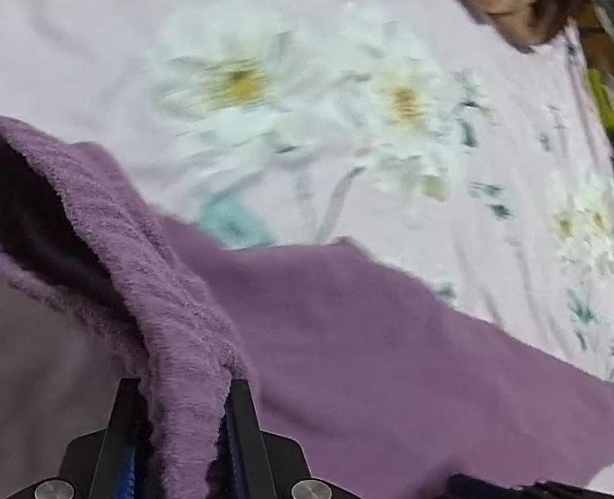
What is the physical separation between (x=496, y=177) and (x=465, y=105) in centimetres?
8.8

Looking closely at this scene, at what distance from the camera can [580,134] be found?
871 mm

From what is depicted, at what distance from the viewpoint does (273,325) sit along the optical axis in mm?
268

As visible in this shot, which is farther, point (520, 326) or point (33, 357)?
point (520, 326)

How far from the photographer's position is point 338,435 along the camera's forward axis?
268 millimetres

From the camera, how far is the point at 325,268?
29.6cm

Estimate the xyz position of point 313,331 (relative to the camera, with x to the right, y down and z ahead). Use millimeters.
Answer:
(4, 44, 280)

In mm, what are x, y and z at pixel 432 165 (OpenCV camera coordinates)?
(123, -79, 484)

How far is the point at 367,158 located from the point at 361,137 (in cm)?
1.9

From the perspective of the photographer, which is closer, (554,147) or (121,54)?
(121,54)

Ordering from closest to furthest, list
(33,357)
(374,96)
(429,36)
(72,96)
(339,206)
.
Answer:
(33,357)
(72,96)
(339,206)
(374,96)
(429,36)

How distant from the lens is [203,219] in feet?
0.93

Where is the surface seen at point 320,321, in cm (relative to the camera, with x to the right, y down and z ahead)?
(0.8, 4.0, 28.4)

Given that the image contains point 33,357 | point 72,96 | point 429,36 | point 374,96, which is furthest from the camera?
point 429,36

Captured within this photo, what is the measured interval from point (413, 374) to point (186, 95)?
230mm

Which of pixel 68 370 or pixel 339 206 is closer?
pixel 68 370

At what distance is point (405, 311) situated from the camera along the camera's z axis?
0.34 meters

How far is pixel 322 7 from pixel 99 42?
233mm

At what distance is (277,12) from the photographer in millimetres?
392

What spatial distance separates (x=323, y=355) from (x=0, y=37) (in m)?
0.26

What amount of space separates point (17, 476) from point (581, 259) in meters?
0.78

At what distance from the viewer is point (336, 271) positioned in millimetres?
302

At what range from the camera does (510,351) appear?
432 mm
